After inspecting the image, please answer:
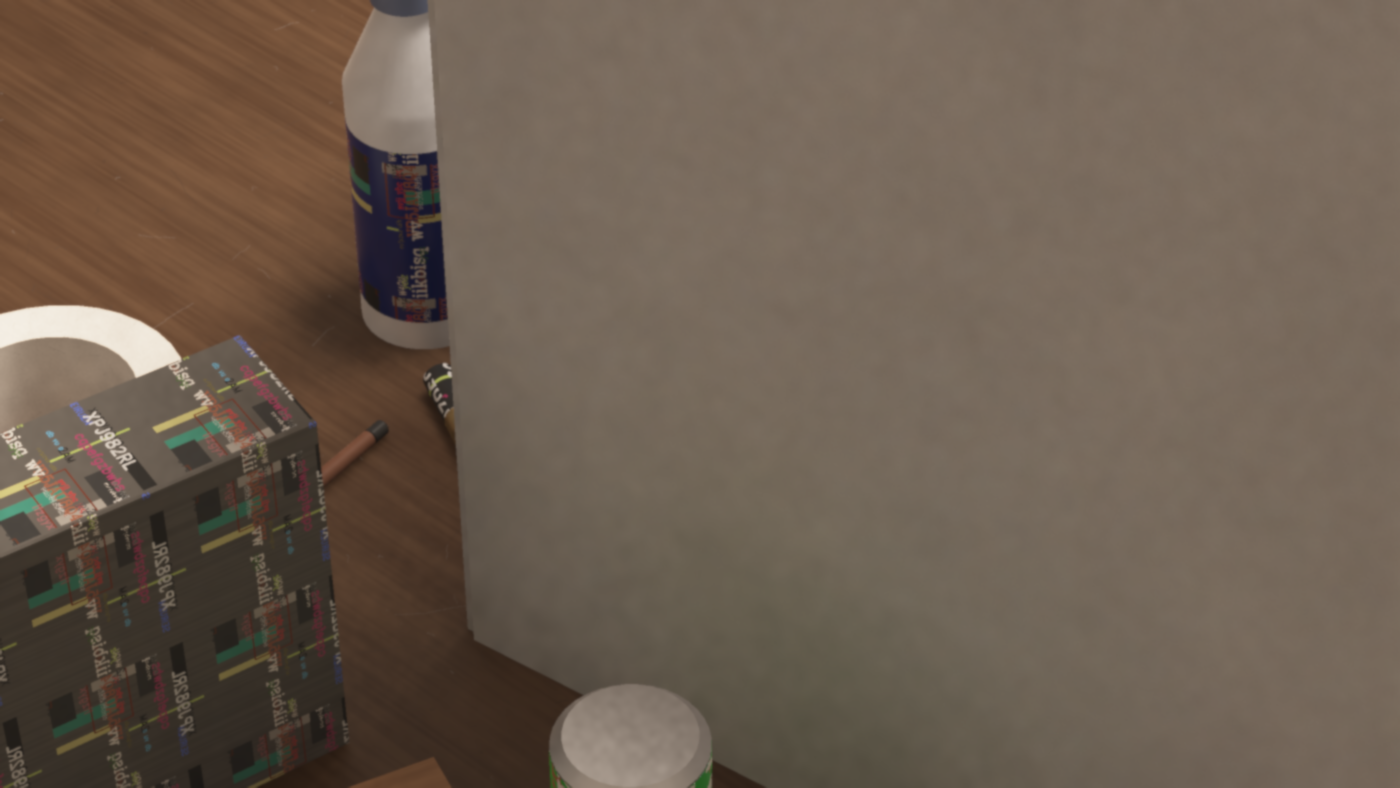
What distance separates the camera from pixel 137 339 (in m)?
1.335

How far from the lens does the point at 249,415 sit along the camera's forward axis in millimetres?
1125

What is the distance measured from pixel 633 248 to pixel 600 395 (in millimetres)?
75

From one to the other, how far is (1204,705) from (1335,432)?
0.136 m

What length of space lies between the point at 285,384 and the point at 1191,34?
1.928 ft

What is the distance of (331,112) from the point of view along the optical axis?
153.3 centimetres

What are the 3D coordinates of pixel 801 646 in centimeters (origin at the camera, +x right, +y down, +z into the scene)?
(3.6, 9.0, 115.6)

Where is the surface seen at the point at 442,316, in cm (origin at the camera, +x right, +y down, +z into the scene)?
(-11.1, -3.3, 139.4)

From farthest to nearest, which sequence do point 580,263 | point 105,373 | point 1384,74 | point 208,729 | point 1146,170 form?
1. point 105,373
2. point 208,729
3. point 580,263
4. point 1146,170
5. point 1384,74

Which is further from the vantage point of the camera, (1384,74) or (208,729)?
(208,729)

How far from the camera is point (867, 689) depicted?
1148 millimetres

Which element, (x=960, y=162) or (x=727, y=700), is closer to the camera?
(x=960, y=162)

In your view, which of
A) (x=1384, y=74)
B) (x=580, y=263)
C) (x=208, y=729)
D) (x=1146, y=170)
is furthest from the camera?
(x=208, y=729)

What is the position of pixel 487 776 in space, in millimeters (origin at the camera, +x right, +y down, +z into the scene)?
(-80, 144, 1220)

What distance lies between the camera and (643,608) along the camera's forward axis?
119.8cm

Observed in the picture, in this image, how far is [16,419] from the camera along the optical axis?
1358mm

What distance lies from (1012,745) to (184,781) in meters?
0.306

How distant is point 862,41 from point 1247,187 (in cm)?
12.8

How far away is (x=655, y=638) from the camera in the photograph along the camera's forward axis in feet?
3.950

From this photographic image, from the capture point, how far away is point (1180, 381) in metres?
0.976

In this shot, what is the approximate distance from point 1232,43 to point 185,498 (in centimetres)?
40.9

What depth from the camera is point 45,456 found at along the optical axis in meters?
1.109

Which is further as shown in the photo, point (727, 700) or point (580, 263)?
point (727, 700)
